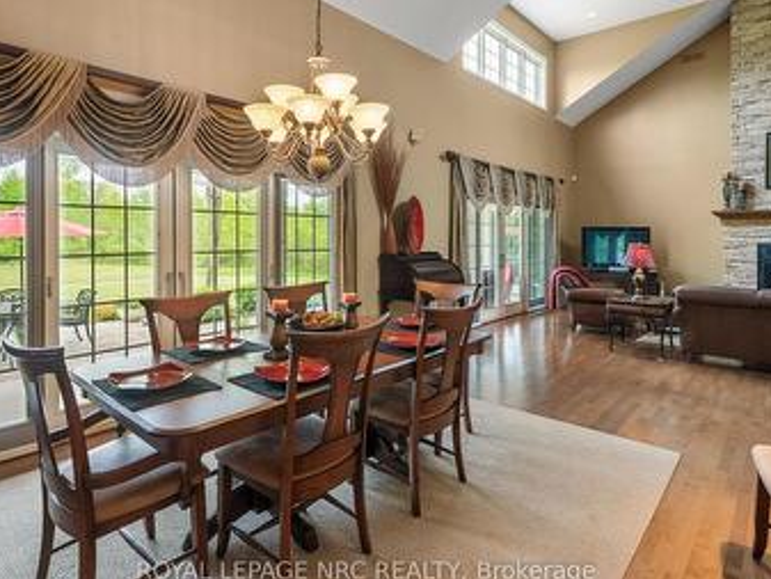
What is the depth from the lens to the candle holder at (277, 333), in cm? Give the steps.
Edges: (280, 312), (275, 361)
Physical size across the line of sight ≈ 24.1 cm
Size in pixels = √((280 − 275)² + (361 − 312)²) = 49 px
Focal length ≈ 490 px
Distance from the camera = focal length × physical size ÷ size in pixels = 490 × 24.1 ÷ 49 = 241.0 cm
